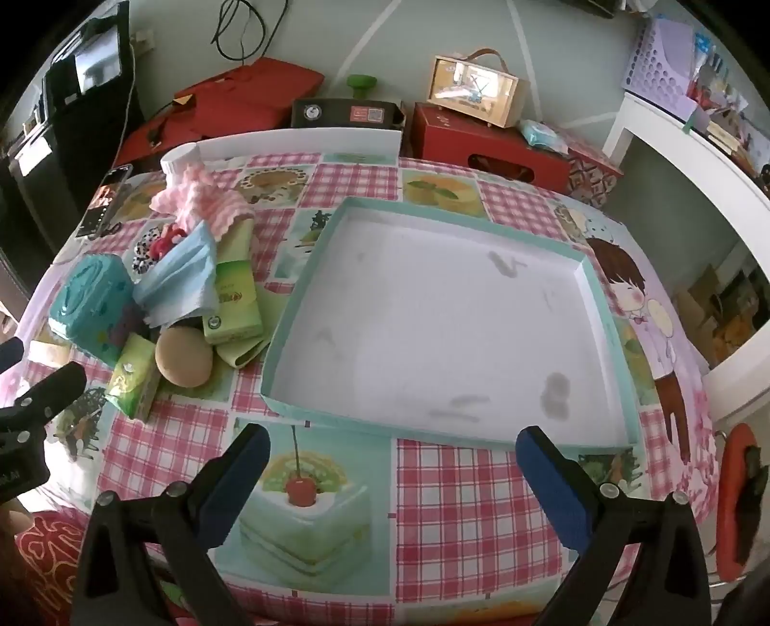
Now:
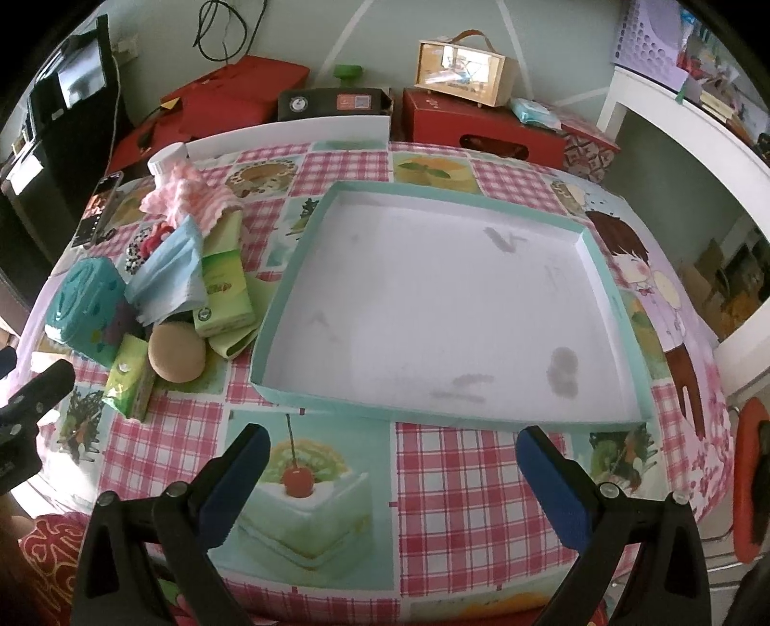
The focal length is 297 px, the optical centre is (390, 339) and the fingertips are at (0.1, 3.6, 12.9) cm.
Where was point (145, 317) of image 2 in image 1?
[152, 319]
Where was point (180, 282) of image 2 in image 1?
[192, 289]
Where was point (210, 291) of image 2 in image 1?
[221, 300]
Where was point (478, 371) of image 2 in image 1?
[474, 392]
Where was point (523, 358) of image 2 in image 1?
[518, 382]
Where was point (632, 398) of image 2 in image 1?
[620, 423]
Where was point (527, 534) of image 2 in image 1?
[515, 547]
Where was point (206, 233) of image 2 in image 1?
[217, 239]
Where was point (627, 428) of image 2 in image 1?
[614, 451]
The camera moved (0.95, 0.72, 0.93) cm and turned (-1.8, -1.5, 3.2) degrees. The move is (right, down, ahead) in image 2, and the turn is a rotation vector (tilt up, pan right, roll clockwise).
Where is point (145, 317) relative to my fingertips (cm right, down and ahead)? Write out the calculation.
In image 1: (152, 319)
Lens distortion: too large to triangulate
Depth ≈ 18.5 cm
Right of the camera ≈ -20.6 cm
Down from the camera ≈ -1.9 cm
Offset = (right, down, depth) - fingertips = (-20.6, -1.9, 18.5) - (0.1, 3.6, 12.9) = (-20.7, -5.5, 5.6) cm
Between the fingers? no
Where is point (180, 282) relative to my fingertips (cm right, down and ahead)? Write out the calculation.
In image 1: (192, 289)
Lens distortion: too large to triangulate
Depth ≈ 16.9 cm
Right of the camera ≈ -15.0 cm
Down from the camera ≈ -4.1 cm
Offset = (right, down, depth) - fingertips = (-15.0, -4.1, 16.9) - (0.1, 3.6, 12.9) = (-15.1, -7.7, 4.0) cm
Between the fingers? no
